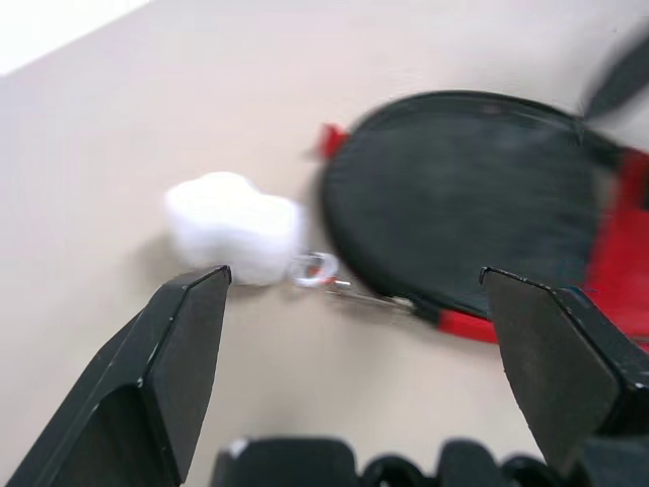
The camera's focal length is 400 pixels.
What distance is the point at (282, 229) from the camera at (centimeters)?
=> The depth is 17.9 centimeters.
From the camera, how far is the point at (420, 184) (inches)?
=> About 9.1 inches.
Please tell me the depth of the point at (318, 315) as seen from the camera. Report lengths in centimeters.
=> It's roughly 18.9 centimeters from the lens.
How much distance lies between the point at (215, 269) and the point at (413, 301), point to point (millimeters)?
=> It comes to 109 millimeters.
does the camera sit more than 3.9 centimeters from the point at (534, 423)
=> yes
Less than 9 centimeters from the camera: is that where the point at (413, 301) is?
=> no
